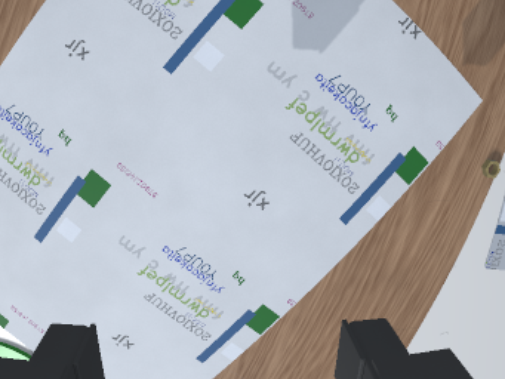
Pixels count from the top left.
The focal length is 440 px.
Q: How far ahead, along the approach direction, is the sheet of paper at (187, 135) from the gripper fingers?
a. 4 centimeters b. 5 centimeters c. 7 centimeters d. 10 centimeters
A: d
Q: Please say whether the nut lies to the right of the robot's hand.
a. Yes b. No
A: a
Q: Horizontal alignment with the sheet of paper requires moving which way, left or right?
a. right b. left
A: b
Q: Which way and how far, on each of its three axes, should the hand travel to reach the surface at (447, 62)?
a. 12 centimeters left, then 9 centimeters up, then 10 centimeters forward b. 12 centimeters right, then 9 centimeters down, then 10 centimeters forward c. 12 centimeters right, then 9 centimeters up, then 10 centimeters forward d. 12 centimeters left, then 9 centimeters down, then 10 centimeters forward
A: c
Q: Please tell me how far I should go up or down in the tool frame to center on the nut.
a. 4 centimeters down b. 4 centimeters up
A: b
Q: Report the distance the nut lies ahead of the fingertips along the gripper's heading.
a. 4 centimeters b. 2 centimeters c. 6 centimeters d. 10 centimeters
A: d
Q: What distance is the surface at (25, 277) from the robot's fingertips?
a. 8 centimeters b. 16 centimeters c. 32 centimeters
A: b
